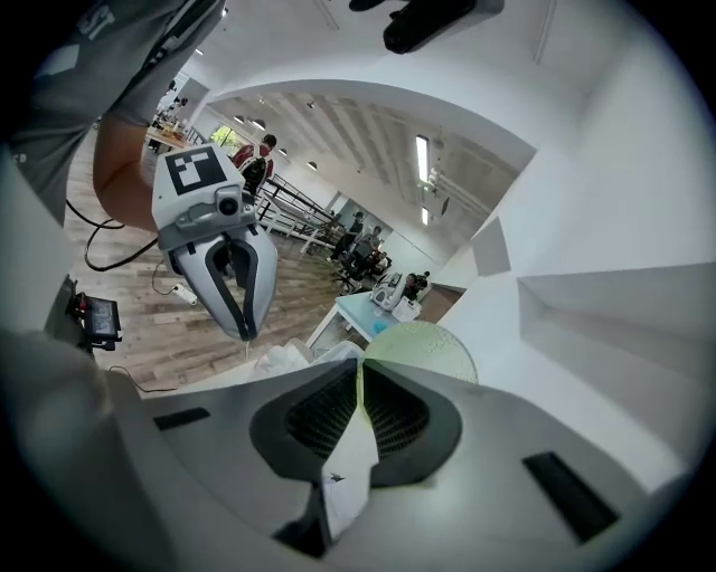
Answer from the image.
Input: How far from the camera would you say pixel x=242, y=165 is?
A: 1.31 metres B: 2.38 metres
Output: A: 1.31 metres
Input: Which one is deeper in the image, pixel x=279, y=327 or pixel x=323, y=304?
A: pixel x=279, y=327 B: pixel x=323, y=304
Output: B: pixel x=323, y=304
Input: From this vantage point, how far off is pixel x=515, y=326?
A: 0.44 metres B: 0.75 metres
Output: A: 0.44 metres
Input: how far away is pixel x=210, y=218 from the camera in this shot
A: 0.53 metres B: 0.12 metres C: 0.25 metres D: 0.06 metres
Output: B: 0.12 metres
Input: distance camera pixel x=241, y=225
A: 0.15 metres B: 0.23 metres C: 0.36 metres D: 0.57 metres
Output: A: 0.15 metres
